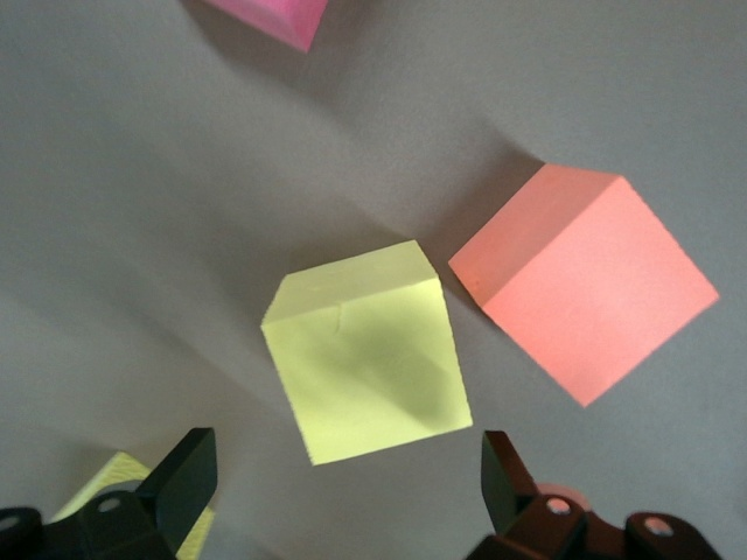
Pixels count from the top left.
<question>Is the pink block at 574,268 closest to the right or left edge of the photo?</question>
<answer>Right.</answer>
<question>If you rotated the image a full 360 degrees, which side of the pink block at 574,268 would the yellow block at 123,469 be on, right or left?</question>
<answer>Left.</answer>
